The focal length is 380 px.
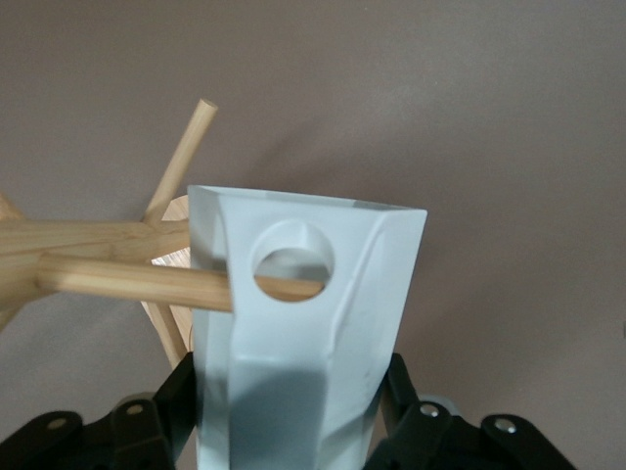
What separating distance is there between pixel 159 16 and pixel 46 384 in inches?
13.80

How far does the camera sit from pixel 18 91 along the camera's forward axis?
328mm

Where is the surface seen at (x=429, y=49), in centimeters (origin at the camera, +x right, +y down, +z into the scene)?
(11.6, -19.3, 38.4)

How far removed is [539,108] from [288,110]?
27.2 centimetres

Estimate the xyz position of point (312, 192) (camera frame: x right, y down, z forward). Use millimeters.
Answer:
(-4, -46, 372)

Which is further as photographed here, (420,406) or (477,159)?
(477,159)

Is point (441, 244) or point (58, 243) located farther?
point (441, 244)

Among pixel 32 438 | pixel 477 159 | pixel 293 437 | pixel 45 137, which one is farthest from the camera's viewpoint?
pixel 477 159

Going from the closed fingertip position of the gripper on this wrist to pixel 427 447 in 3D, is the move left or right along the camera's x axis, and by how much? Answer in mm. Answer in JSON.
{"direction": "right", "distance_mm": 38}

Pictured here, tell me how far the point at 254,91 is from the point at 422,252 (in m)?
0.230

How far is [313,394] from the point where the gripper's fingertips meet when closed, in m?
0.046

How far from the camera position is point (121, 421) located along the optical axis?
105 mm

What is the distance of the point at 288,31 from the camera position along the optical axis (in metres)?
0.362

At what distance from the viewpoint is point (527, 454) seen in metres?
0.092

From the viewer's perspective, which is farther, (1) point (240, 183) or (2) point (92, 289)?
(1) point (240, 183)

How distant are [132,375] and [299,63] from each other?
33.6 centimetres

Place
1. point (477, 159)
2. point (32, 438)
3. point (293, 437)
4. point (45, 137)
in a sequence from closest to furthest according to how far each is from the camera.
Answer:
point (32, 438) → point (293, 437) → point (45, 137) → point (477, 159)

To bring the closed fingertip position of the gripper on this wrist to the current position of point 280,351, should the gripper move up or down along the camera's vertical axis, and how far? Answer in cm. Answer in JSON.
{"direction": "up", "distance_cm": 2.8}

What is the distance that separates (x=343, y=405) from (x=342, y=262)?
53mm

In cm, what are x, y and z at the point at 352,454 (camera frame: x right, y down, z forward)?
(1.4, 8.1, 14.1)

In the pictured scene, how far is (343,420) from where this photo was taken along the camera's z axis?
13.5 centimetres

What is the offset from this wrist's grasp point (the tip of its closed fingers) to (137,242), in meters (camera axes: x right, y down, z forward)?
(-0.078, -0.061, 0.023)

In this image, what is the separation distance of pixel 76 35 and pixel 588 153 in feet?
1.733

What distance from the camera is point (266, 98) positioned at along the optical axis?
1.185ft

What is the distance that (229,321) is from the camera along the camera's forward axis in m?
0.122

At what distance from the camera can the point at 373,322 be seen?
0.432ft

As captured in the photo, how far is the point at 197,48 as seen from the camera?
350mm
